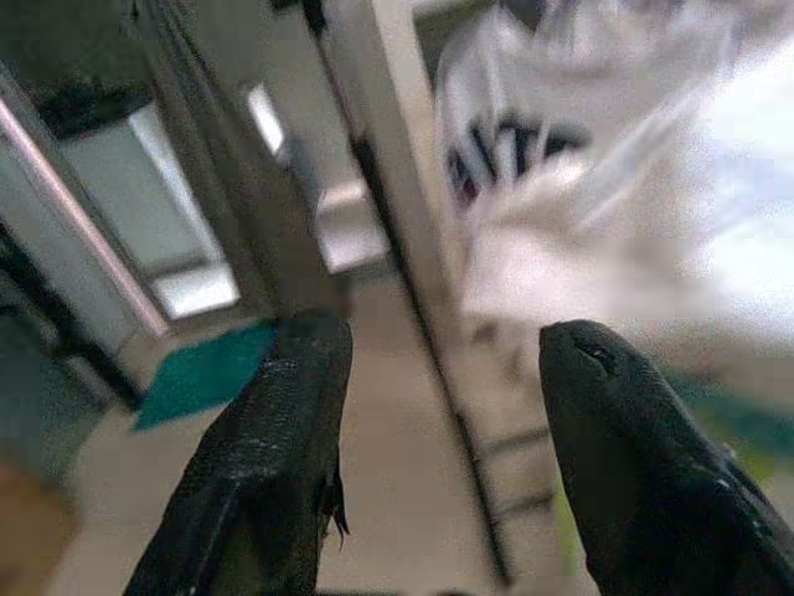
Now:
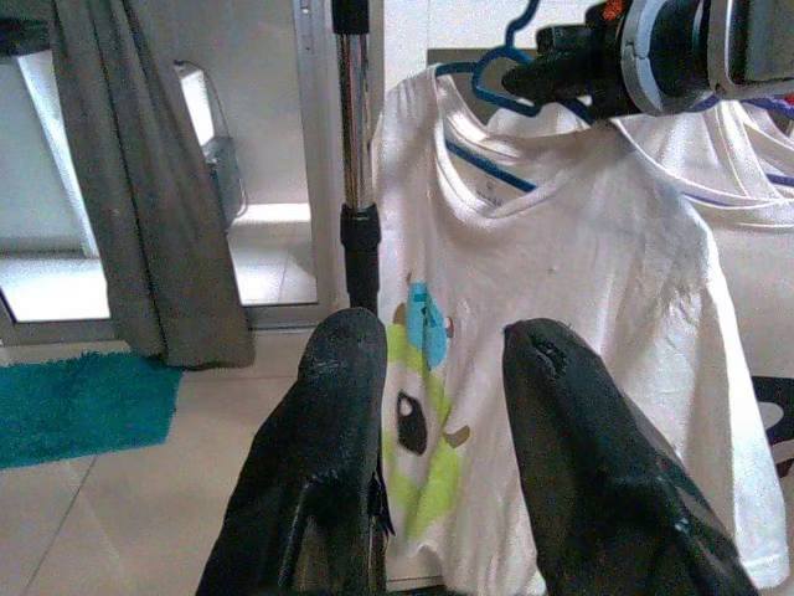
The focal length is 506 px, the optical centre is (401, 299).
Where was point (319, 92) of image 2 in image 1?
[349, 79]
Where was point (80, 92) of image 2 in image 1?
[179, 131]
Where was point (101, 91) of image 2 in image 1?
[192, 126]
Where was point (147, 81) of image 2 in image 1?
[221, 109]
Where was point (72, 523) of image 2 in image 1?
hidden
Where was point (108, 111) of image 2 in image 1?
[200, 139]
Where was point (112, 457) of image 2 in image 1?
hidden
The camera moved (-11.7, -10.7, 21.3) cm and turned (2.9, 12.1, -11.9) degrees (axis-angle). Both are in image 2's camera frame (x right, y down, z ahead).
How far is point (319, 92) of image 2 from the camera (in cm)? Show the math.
Match in image 1: (349, 79)
Lens distortion: small
Corrected for the turn = (349, 79) rotated by (-2.9, -12.1, 11.9) degrees = (286, 84)
Shift in x = 286 - 319 = -33 px
Pixels from centre = 286 - 401 = -115 px
Depth = (focal length × move right - pixels from centre × move ahead) / shift = (506 × (-11.7) - (-115) × 21.3) / (-33) = (-5920.2 - (-2449.5)) / (-33) = -3470.7 / (-33) = 105.2 cm
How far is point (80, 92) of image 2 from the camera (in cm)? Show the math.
Match in image 1: (179, 131)
Lens distortion: small
Corrected for the turn = (179, 131) rotated by (-2.9, -12.1, 11.9) degrees = (86, 83)
Shift in y = 83 - 92 = -9 px, too small to triangulate
Estimated depth ≈ 89.9 cm
